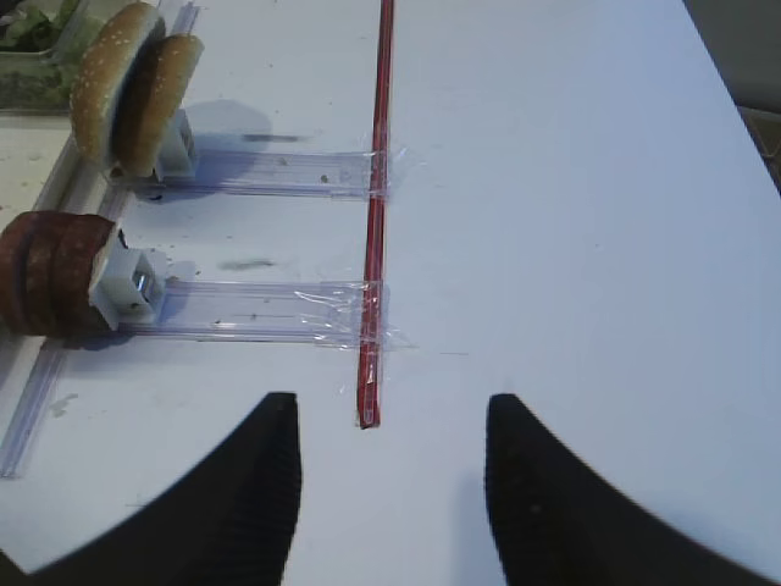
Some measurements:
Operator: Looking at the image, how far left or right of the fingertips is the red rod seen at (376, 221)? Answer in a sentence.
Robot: The left/right displacement of the red rod seen at (376, 221) relative to the tool tip is 0.9 cm left.
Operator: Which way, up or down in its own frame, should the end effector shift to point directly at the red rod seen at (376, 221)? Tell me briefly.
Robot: It's down.
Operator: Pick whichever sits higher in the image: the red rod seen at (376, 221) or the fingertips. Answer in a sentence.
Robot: The red rod seen at (376, 221) is higher in the image.
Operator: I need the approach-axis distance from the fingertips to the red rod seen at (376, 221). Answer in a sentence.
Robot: Counting only the direction the gripper points, the red rod seen at (376, 221) is ahead of the jaw tips by 26.5 cm.
